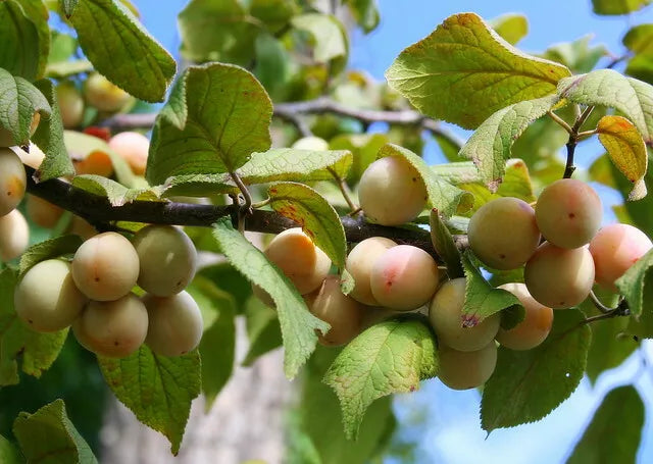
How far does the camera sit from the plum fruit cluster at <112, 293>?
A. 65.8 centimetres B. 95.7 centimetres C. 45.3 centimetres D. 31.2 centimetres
C
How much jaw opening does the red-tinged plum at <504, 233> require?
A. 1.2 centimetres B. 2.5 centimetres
B
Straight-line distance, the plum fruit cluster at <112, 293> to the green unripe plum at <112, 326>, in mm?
14 millimetres
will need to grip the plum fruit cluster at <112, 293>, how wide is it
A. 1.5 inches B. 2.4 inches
B
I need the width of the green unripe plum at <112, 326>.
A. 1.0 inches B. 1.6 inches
A
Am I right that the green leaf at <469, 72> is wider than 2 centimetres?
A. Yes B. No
A
